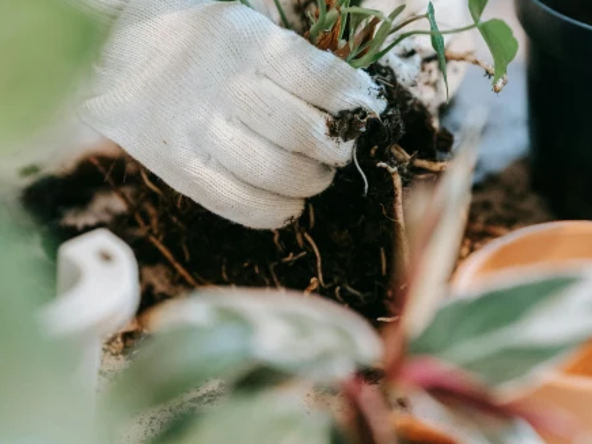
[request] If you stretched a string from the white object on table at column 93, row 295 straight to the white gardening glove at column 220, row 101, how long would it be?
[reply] around 0.157 m
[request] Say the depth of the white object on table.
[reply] around 0.609 m
